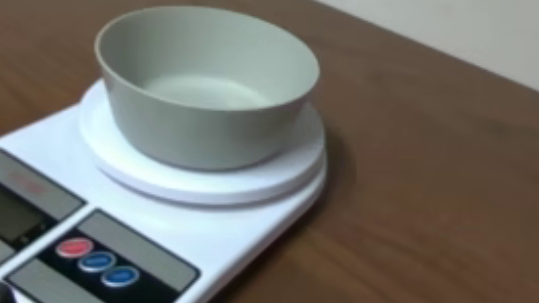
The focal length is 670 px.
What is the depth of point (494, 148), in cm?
50.7
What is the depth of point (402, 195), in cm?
43.1
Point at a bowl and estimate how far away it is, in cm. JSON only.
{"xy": [208, 74], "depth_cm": 41.5}
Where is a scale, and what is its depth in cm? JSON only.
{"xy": [117, 234], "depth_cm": 32.1}
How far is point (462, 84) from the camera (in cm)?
59.1
